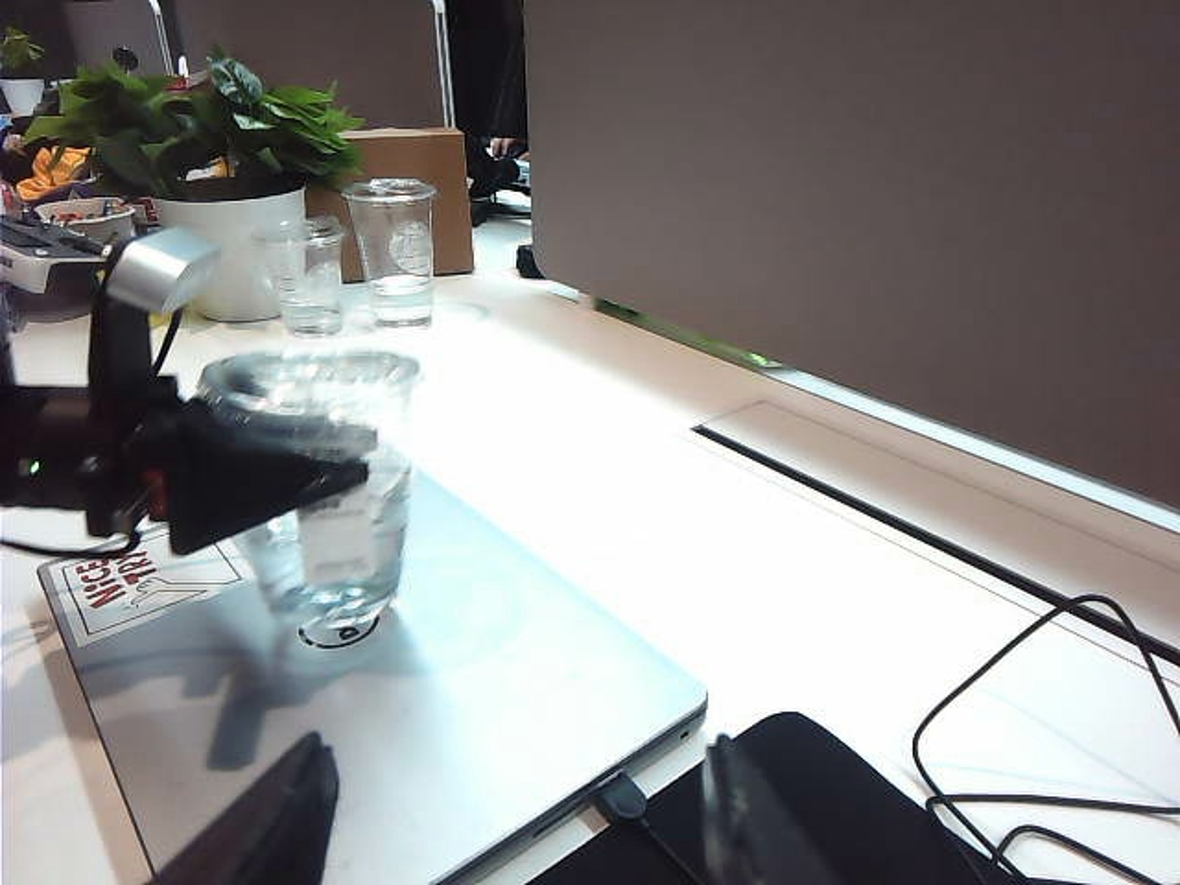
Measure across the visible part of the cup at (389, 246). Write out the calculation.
Physical span ≈ 15.2 cm
Endpoints: (389, 179), (389, 323)
Apparent span = 323 - 179 = 144 px
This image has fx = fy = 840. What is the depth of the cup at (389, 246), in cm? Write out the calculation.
Distance = focal length * physical span / apparent span = 840 * 15.2 / 144 = 88.7 cm
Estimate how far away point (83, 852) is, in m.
0.334
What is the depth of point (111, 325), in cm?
35.2
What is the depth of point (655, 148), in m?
0.808
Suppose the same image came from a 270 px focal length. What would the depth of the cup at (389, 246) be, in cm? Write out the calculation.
Distance = focal length * physical span / apparent span = 270 * 15.2 / 144 = 28.5 cm
